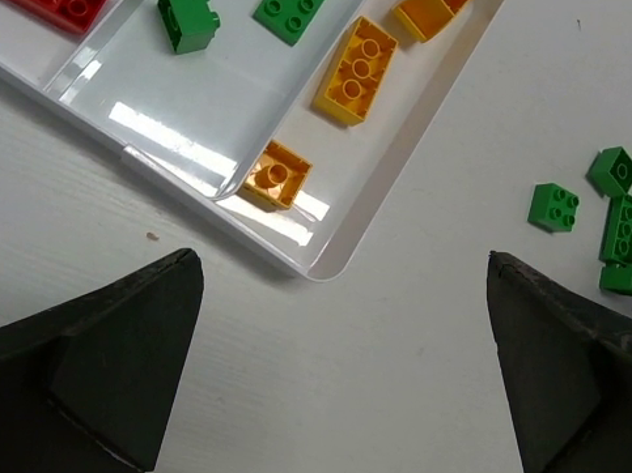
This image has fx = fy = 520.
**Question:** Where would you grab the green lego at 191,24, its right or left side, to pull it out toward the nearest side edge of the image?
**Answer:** left

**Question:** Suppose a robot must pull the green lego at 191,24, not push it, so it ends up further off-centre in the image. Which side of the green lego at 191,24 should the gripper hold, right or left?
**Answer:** left

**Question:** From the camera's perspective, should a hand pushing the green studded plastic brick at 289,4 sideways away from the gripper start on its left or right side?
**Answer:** right

